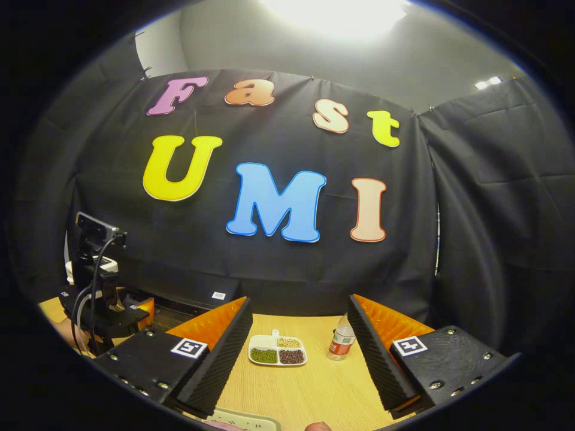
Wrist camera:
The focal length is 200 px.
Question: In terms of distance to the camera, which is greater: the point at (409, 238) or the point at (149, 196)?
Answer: the point at (409, 238)

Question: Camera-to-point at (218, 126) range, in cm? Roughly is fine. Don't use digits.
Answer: sixty-seven centimetres

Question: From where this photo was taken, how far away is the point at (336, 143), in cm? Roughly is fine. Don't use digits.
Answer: seventy-four centimetres

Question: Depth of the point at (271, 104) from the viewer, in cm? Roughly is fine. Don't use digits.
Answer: seventy-two centimetres

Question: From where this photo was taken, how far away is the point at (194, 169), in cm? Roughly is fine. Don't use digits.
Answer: sixty-four centimetres

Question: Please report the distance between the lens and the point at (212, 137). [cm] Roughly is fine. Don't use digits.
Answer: sixty-six centimetres

